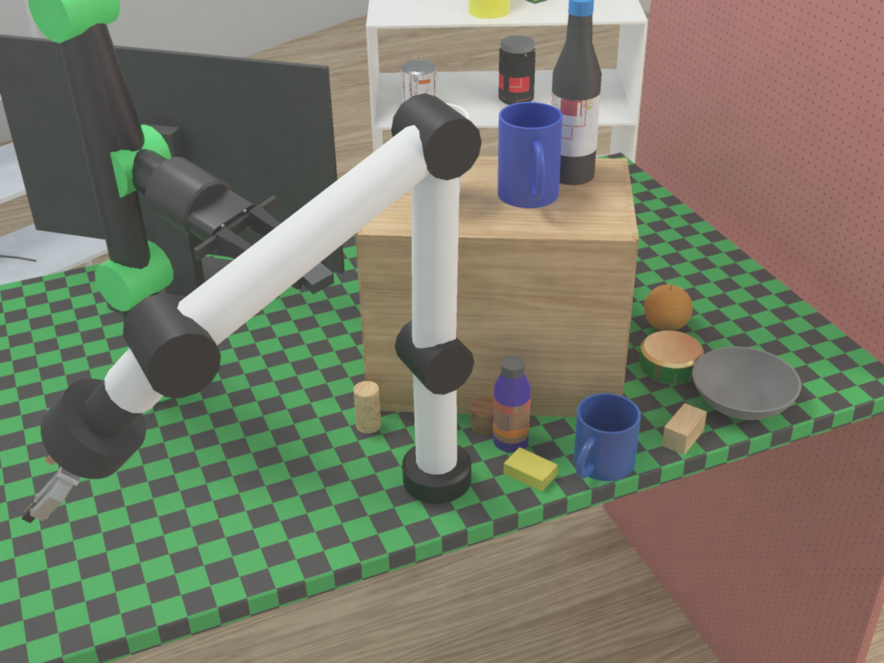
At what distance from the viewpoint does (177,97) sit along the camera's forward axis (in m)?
1.52

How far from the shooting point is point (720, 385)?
1502mm

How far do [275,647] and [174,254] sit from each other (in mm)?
1038

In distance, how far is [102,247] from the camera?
314.2cm

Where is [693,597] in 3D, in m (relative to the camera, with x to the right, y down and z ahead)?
(0.527, 0.557, 2.330)

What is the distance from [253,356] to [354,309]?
180 mm

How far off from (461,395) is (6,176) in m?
1.96

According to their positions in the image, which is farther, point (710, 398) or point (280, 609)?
point (280, 609)

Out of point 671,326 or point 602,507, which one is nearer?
point 671,326

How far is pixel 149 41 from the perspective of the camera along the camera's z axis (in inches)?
182.23

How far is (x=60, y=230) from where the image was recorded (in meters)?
1.72

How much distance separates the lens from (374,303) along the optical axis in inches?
54.21

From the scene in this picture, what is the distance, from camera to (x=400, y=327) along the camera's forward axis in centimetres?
139.6

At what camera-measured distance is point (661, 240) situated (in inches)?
71.74

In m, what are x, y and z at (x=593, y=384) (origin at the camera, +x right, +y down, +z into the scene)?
(0.194, 0.068, 1.427)

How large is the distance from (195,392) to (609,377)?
0.63 m

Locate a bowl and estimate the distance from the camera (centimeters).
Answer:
(746, 382), 150.6 centimeters

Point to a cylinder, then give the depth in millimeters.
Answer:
(482,416), 1417 millimeters
